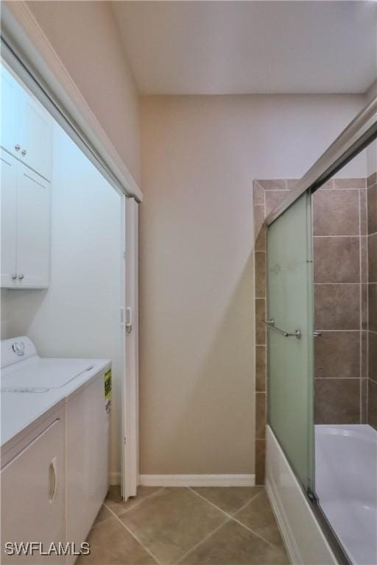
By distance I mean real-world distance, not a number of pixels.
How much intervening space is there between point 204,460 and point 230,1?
2.72m

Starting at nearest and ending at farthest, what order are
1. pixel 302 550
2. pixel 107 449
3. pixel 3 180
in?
pixel 302 550, pixel 3 180, pixel 107 449

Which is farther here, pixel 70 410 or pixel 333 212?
pixel 333 212

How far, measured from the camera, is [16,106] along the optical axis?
1.60 m

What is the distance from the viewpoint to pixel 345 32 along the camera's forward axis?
4.88ft

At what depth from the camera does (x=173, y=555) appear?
139cm

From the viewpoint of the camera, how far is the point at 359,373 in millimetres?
1917

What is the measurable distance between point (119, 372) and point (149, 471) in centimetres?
73

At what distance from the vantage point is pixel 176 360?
1958 millimetres

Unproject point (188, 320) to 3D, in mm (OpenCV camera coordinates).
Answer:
(-3, 275, 1965)

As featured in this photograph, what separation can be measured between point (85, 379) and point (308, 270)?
1.26m

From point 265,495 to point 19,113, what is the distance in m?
2.88

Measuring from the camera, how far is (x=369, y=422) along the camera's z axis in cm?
191

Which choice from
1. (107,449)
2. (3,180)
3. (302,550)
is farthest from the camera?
(107,449)

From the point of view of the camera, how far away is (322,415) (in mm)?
1940

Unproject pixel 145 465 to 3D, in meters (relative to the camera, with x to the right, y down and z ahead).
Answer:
(-0.31, 1.31, 1.94)

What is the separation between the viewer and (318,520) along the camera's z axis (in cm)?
109

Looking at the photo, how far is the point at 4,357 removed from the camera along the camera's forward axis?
1.56 m

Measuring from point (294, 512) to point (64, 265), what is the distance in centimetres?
198

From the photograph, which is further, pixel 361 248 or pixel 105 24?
pixel 361 248

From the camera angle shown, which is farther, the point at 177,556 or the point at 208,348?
the point at 208,348

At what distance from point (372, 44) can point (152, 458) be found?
298 centimetres

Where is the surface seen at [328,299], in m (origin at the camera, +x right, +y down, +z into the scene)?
(1.00, 0.12, 1.94)
